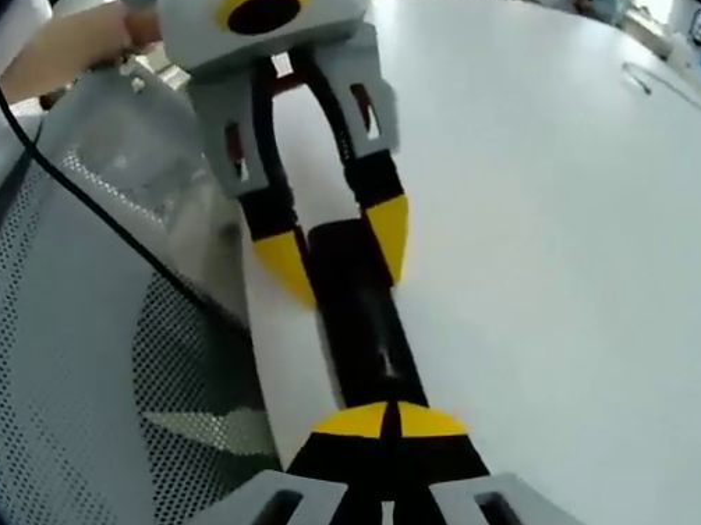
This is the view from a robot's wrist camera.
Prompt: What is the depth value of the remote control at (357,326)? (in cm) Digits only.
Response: 13.2

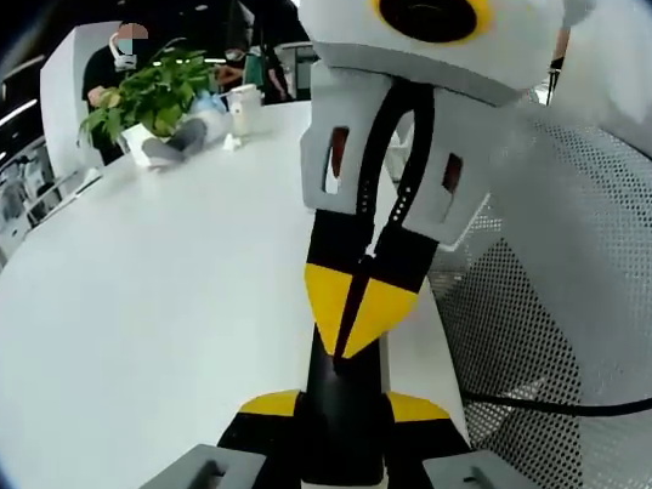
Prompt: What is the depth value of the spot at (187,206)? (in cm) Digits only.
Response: 30.4

